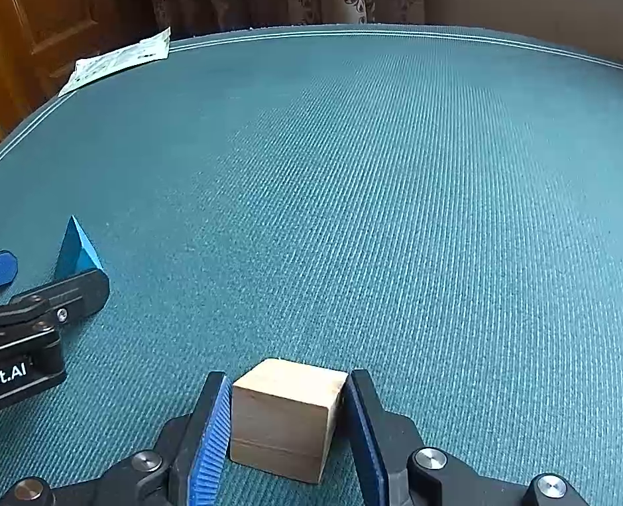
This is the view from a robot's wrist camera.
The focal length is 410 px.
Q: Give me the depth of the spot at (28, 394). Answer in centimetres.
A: Along the camera's viewing axis, the spot at (28, 394) is 9.6 cm out.
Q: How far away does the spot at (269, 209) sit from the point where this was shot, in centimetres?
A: The spot at (269, 209) appears at a camera distance of 19.3 cm.
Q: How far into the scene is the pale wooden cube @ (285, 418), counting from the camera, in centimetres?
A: The pale wooden cube @ (285, 418) has a depth from the camera of 10.6 cm.
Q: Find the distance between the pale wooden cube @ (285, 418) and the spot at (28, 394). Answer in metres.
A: The distance separating the pale wooden cube @ (285, 418) and the spot at (28, 394) is roughly 0.079 m.
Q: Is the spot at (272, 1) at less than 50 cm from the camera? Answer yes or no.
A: no
